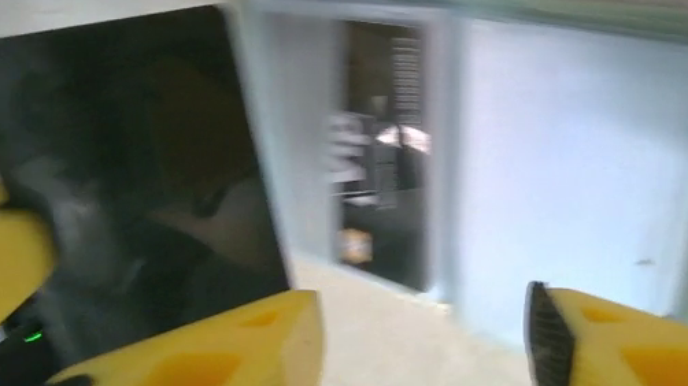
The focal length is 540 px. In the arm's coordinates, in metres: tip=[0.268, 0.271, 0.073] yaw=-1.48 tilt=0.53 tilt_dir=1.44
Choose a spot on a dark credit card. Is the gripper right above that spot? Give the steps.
Dark credit card: at (125, 153)
Going straight down, the gripper lands at: (531, 190)
Offset right in the picture: about -0.076 m
Offset up in the picture: about 0.016 m
Picture right, in the arm's axes = (cos(yaw), sin(yaw)) = (cos(-1.48), sin(-1.48)) = (0.091, -0.996)
Picture up, in the arm's axes = (-sin(yaw), cos(yaw)) = (0.996, 0.091)
Move = offset right * picture right + offset up * picture up = -0.076 * (0.091, -0.996) + 0.016 * (0.996, 0.091) = (0.009, 0.077) m
Target = tip + move = (0.268, 0.271) + (0.009, 0.077) = (0.277, 0.348) m
Distance to move = sqrt(0.009^2 + 0.077^2) = 0.078 m
Lined up (within 0.02 m)? 0.078 >= 0.02, so no
